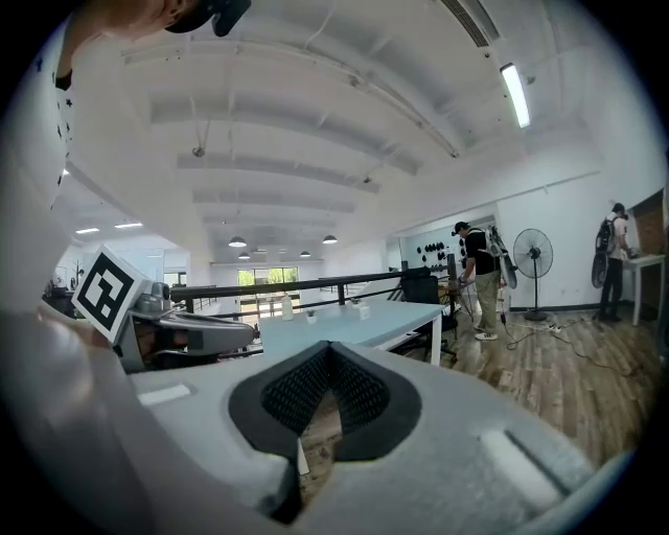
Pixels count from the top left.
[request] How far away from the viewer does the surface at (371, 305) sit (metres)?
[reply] 1.36 meters.
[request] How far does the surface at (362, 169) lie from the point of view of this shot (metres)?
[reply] Maybe 3.77 meters.
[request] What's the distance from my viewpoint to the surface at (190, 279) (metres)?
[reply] It's roughly 4.15 meters from the lens.
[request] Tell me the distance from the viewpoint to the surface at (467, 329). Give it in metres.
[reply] Somewhere near 1.95 meters.
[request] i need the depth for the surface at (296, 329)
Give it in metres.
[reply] It's about 0.85 meters away.
